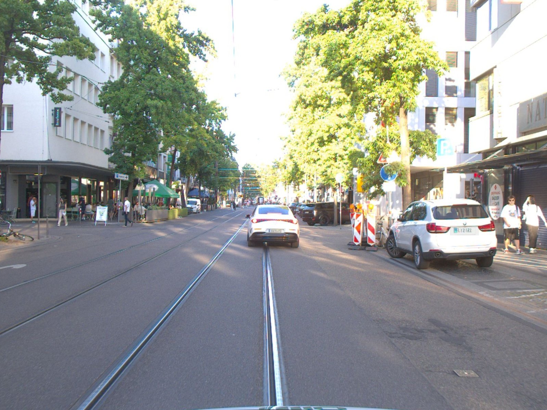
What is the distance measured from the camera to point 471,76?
2403cm

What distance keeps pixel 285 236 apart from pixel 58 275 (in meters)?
8.69

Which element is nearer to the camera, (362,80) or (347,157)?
(362,80)

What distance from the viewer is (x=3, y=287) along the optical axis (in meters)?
10.0

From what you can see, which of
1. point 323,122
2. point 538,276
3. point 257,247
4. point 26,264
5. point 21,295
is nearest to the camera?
point 21,295

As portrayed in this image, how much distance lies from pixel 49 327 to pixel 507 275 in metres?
9.78

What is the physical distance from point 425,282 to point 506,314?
335 cm

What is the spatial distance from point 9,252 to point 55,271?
238 inches

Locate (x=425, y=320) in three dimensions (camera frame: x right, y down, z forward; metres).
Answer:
(2.05, 1.49, 7.46)

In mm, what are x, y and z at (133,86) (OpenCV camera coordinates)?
(-9760, -7890, 38512)

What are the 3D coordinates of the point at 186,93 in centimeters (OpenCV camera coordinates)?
(-593, -719, 3737)

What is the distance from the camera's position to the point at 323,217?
41950 mm

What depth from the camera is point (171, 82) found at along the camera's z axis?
36.2 m

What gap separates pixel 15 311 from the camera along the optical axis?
784 cm

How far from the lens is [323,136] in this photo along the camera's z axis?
4017 centimetres

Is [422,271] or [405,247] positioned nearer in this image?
[422,271]

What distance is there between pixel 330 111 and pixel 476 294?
31.4 meters

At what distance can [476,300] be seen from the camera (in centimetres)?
942

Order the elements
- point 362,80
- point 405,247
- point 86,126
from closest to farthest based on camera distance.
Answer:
1. point 405,247
2. point 362,80
3. point 86,126

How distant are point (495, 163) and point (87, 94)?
32384 millimetres

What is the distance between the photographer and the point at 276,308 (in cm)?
823

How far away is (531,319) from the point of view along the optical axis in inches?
309

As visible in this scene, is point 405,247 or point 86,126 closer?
point 405,247
